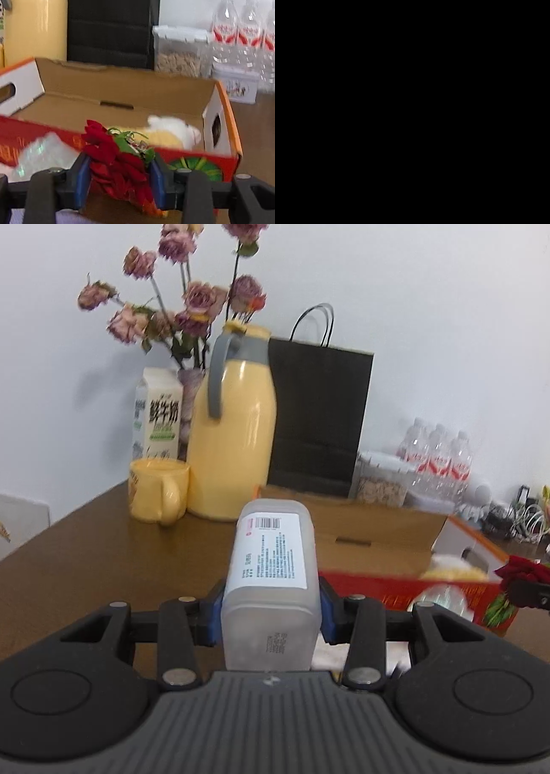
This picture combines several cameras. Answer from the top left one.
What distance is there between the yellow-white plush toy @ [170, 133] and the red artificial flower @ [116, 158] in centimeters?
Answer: about 14.7cm
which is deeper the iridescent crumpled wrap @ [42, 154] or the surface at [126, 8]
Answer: the surface at [126, 8]
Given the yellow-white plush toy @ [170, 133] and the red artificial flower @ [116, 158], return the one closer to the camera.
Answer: the red artificial flower
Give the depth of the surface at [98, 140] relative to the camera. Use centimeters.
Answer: about 13.1cm
